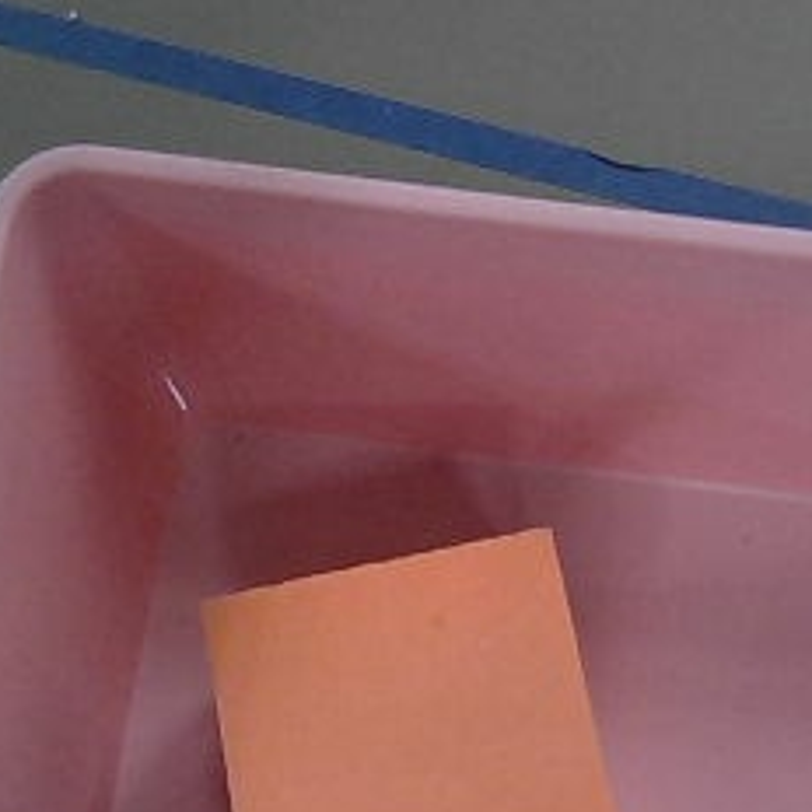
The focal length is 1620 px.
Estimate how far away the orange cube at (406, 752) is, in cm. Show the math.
Physical size ~ 6.0 cm
Endpoints: (232, 787), (590, 716)
Apparent size = sqrt((590 - 232)**2 + (787 - 716)**2) = 365 px
Distance = focal length * physical size / apparent size = 1620 * 6.0 / 365 = 26.6 cm
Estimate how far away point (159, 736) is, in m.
0.33
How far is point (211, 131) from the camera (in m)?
0.36
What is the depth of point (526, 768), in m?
0.27
